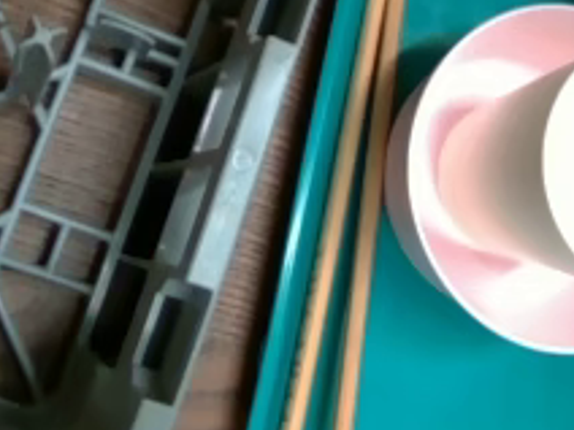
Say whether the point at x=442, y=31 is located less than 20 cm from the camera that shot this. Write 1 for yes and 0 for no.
0
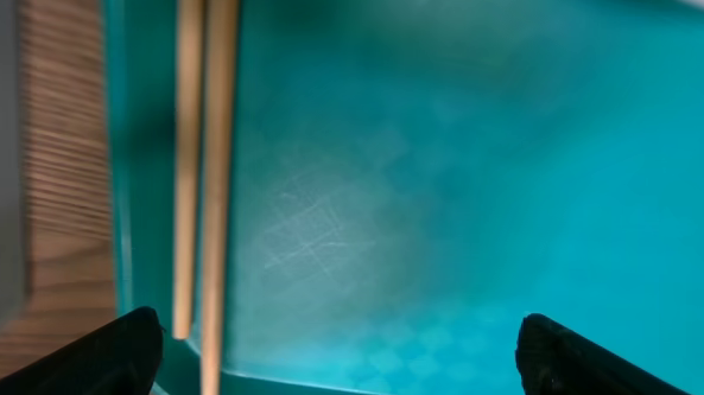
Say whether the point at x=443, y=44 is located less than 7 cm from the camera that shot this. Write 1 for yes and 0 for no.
0
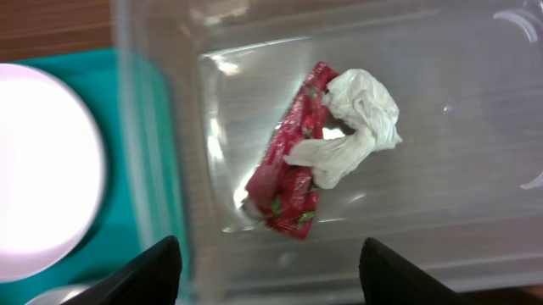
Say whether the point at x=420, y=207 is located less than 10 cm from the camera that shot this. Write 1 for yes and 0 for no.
0
